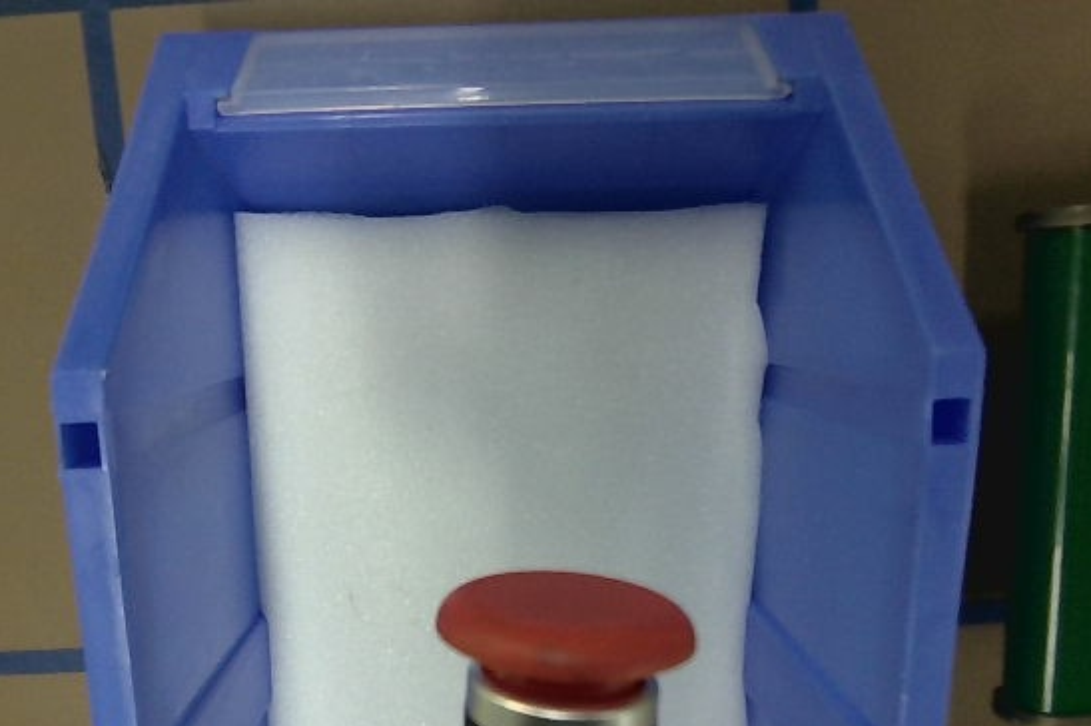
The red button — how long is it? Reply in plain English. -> In real life, the red button is about 41 mm long.
